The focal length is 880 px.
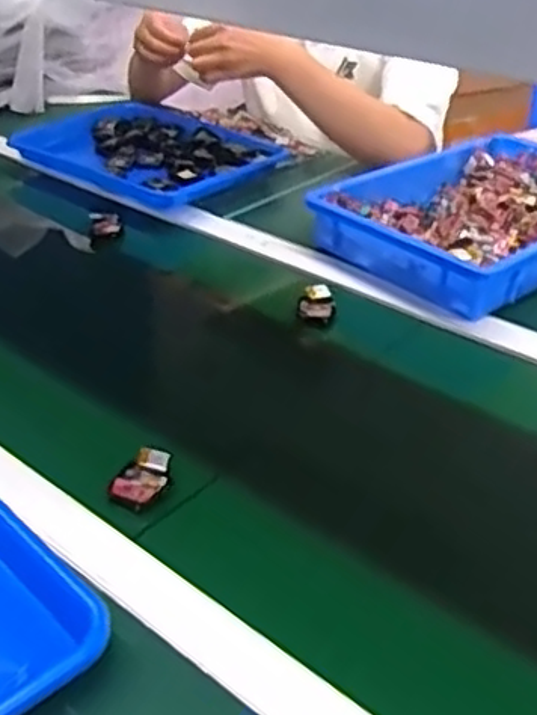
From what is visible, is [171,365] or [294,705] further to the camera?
[171,365]

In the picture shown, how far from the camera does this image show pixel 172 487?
646 mm

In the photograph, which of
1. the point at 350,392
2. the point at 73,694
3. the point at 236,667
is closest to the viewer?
the point at 73,694

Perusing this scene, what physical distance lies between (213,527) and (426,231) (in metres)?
0.461

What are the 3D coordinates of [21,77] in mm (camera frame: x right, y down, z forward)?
(-375, -426, 1296)

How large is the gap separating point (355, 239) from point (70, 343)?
1.375m

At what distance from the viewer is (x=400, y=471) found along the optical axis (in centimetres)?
132.3

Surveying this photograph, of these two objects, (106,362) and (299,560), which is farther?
(106,362)

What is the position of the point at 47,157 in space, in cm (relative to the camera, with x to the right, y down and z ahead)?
(-29.8, -26.9, 115.8)

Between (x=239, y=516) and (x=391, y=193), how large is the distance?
503mm

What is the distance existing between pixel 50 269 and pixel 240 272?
2.694ft

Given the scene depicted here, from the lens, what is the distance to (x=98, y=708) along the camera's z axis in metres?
0.500

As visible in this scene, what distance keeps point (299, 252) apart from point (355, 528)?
0.521 metres

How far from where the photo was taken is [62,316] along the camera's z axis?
2.040 meters

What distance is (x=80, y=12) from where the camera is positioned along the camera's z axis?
4.310ft

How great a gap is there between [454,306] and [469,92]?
74.18 inches

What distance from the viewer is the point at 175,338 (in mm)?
2283

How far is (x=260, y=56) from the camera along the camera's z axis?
3.439 feet

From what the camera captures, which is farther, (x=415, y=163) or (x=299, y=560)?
(x=415, y=163)

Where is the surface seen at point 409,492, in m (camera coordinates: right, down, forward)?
(0.204, 0.195, 1.323)

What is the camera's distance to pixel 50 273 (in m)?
1.922

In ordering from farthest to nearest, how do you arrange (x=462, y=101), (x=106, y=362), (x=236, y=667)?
(x=462, y=101) > (x=106, y=362) > (x=236, y=667)

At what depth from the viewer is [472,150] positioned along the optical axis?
42.41 inches
